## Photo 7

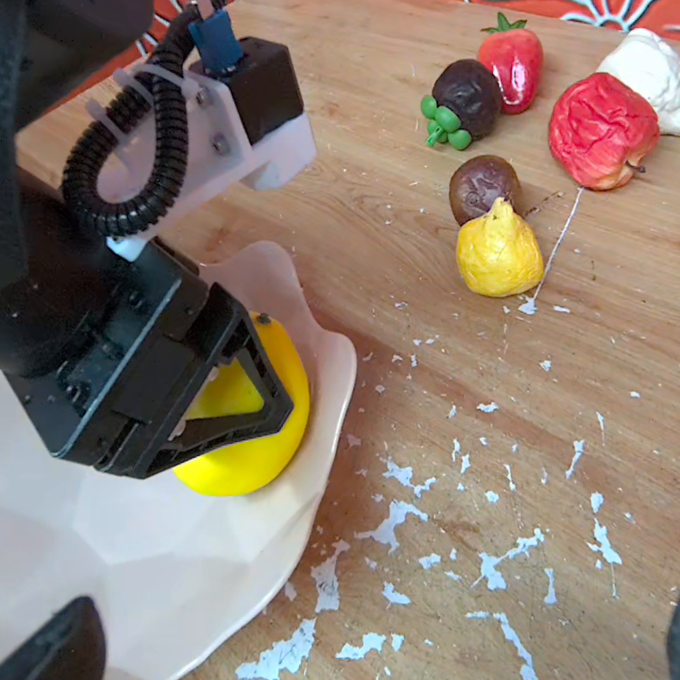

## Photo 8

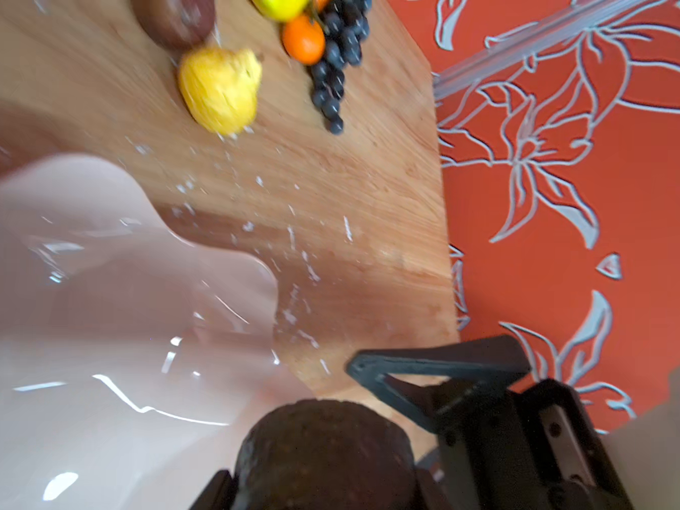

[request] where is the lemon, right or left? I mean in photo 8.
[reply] left
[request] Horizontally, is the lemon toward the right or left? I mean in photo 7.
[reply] right
